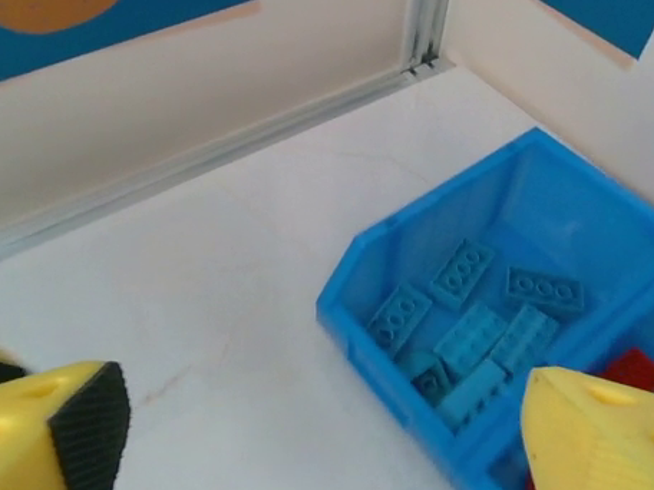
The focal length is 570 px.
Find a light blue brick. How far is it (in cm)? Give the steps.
Position in the image: (479, 328)
Opposite edges: (454, 324), (486, 353)
Apparent size = sqrt((486 - 454)**2 + (353 - 324)**2) = 43 px
Physical size ~ 3.3 cm
Distance = focal length * physical size / apparent size = 570 * 3.3 / 43 = 43.7 cm
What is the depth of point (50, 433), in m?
0.07
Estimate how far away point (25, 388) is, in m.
0.08
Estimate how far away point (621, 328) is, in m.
0.36
